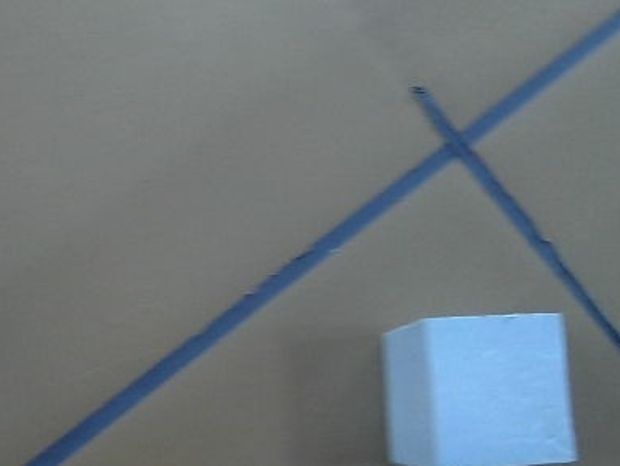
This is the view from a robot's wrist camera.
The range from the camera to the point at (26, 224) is 35 cm.
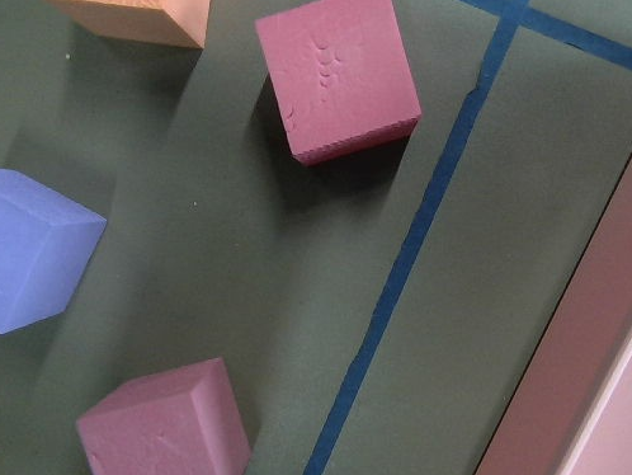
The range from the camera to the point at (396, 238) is 32 cm.
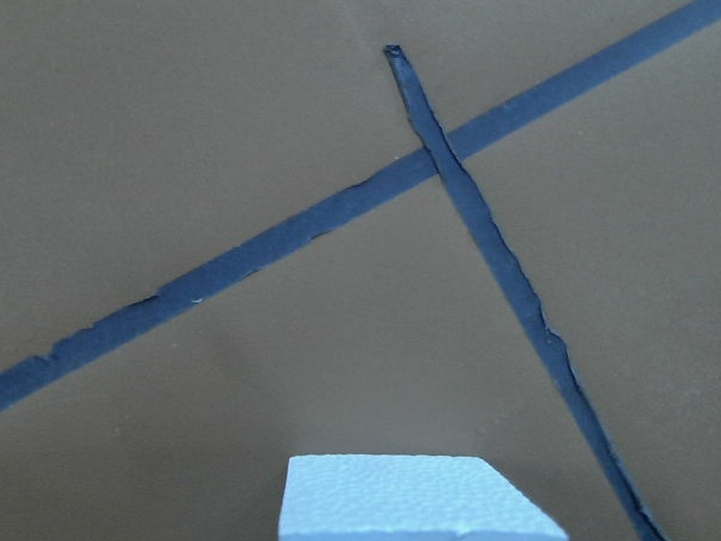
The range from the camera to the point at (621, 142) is 18 cm.
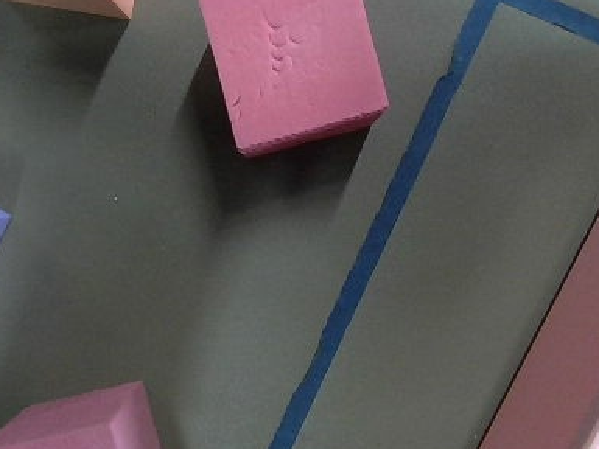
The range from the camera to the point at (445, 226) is 33 cm.
